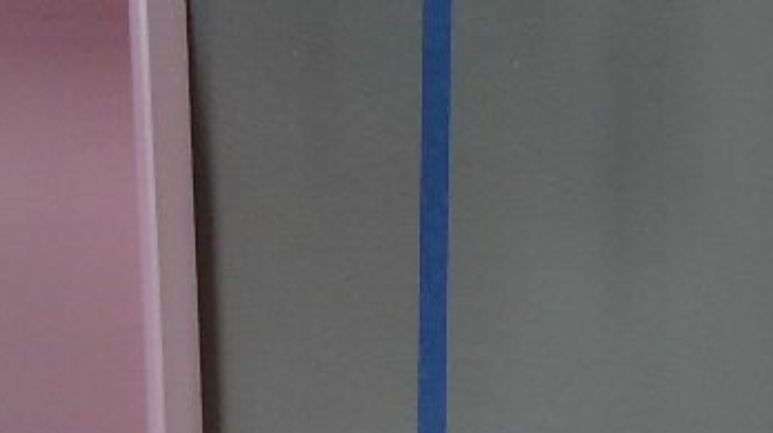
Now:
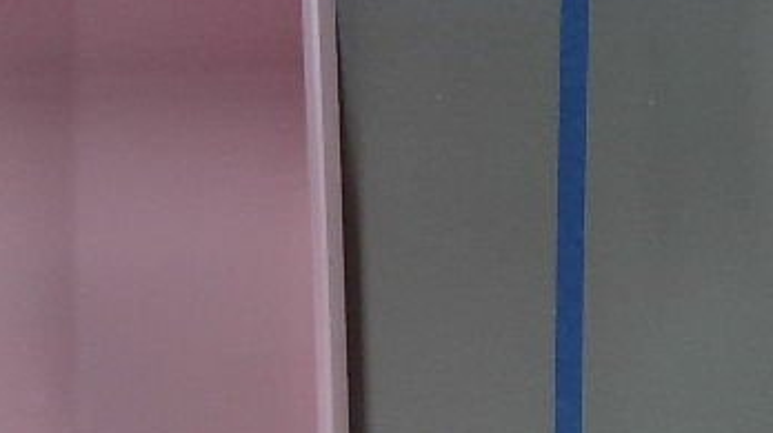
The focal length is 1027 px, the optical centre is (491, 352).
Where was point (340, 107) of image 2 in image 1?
[190, 62]
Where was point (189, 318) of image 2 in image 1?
[28, 284]
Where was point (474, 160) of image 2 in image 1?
[333, 121]
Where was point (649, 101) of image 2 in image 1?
[515, 63]
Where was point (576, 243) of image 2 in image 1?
[440, 209]
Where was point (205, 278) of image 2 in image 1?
[44, 242]
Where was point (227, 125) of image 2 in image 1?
[67, 78]
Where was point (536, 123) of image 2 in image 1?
[398, 83]
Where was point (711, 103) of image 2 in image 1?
[578, 67]
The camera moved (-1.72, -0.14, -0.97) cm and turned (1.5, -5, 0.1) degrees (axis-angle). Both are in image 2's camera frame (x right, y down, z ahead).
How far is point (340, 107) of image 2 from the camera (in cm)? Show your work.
In image 1: (190, 62)
Lens distortion: small
Corrected for the turn = (190, 62) rotated by (-1.5, 5, -0.1) degrees = (286, 97)
Shift in x = 286 - 340 = -54 px
Pixels from centre = 286 - 491 = -205 px
Depth = (focal length * move right - pixels from centre * move ahead) / shift = (1027 * (-1.72) - (-205) * (-0.97)) / (-54) = (-1766.44 - 198.85) / (-54) = -1965.29 / (-54) = 36.4 cm
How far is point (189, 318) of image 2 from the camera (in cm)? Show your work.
In image 1: (28, 284)
Lens distortion: small
Corrected for the turn = (28, 284) rotated by (-1.5, 5, -0.1) degrees = (132, 314)
Shift in x = 132 - 189 = -57 px
Pixels from centre = 132 - 491 = -359 px
Depth = (focal length * move right - pixels from centre * move ahead) / shift = (1027 * (-1.72) - (-359) * (-0.97)) / (-57) = (-1766.44 - 348.23) / (-57) = -2114.67 / (-57) = 37.1 cm
